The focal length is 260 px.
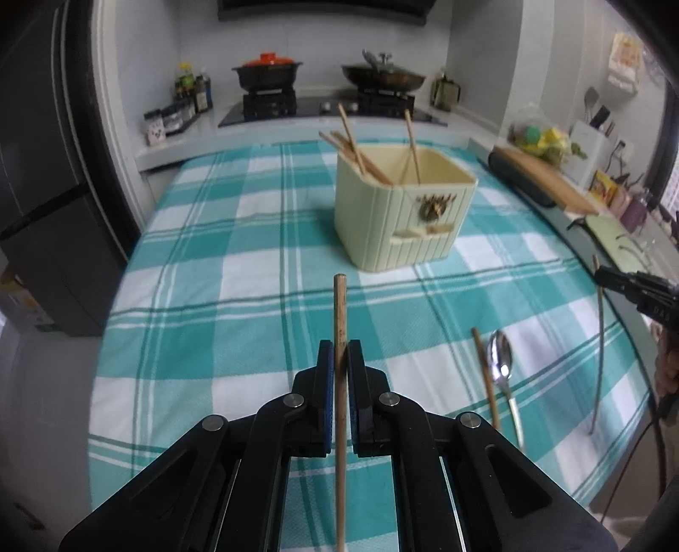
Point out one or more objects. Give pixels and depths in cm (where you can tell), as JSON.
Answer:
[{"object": "metal spoon", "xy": [501, 365], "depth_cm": 23.3}, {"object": "wooden chopstick", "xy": [340, 314]}, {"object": "cream utensil holder", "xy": [399, 221], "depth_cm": 27.8}]

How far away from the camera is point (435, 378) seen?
24.0 cm

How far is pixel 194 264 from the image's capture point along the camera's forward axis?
326 millimetres

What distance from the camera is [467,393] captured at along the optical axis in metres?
0.227

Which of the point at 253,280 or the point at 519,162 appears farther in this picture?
the point at 519,162

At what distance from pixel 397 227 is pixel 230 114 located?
784mm

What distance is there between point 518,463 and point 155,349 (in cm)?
32.2

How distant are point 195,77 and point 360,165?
984 mm

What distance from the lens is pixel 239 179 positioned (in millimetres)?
491

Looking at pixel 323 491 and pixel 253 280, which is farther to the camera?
pixel 253 280

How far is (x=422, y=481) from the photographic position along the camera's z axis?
4.2 cm

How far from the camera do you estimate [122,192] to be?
1.671ft

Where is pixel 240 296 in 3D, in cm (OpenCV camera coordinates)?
(-11.5, 1.8, 29.7)

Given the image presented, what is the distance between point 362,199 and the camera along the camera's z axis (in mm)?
270

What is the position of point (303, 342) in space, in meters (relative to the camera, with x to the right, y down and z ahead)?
(-0.035, 0.063, 0.263)

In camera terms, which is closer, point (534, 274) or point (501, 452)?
point (501, 452)

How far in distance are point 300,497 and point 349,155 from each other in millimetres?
369

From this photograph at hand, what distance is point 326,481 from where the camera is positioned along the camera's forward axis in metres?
0.173
